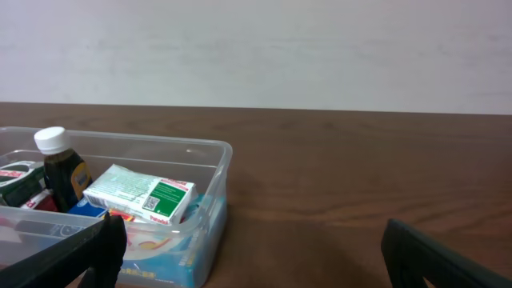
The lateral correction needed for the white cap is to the left.
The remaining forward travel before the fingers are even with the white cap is 0.178 m.
